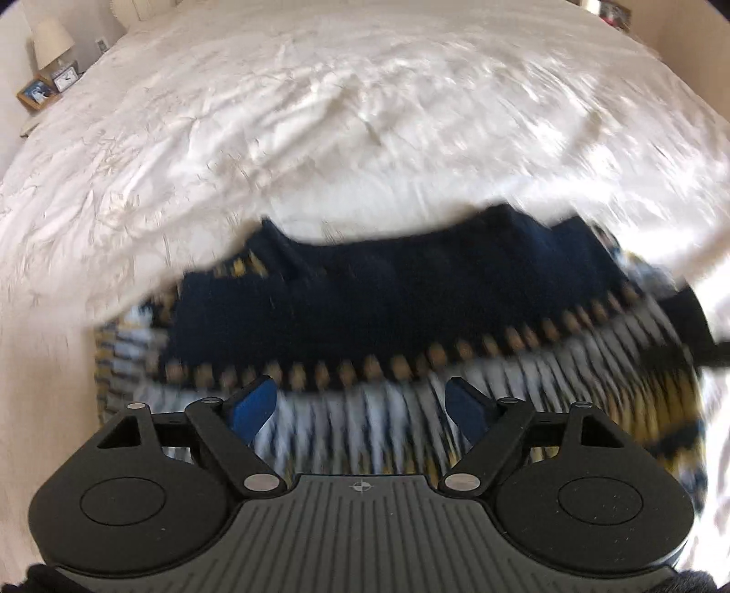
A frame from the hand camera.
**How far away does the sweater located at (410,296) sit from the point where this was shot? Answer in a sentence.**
The photo places the sweater located at (410,296) at a depth of 20.4 centimeters.

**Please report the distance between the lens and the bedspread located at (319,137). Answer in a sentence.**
The estimated depth of the bedspread located at (319,137) from the camera is 30.5 centimeters.

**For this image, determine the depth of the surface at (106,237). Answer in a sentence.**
From where the picture was taken, the surface at (106,237) is about 26.5 centimeters away.

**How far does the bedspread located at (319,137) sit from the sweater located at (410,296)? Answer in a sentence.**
In the real scene, the sweater located at (410,296) and the bedspread located at (319,137) are separated by 20.4 centimeters, point to point.

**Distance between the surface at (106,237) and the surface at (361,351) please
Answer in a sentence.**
The straight-line distance between the surface at (106,237) and the surface at (361,351) is 28.3 centimeters.

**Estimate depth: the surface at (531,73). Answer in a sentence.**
Along the camera's viewing axis, the surface at (531,73) is 38.4 centimeters out.

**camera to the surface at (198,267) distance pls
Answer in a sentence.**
The camera is separated from the surface at (198,267) by 23.8 centimeters.

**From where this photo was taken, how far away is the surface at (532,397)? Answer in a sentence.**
The surface at (532,397) is at a depth of 17.1 centimeters.

